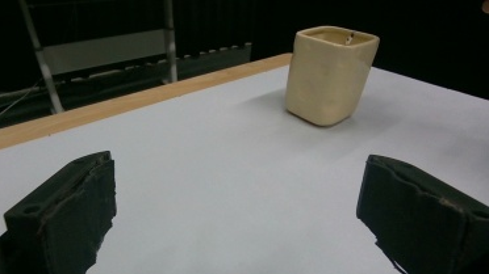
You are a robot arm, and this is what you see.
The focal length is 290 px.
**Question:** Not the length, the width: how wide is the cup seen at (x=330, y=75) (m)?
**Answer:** 0.098 m

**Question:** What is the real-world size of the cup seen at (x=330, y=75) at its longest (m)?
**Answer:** 0.139 m

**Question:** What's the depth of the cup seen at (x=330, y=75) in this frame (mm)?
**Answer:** 344 mm

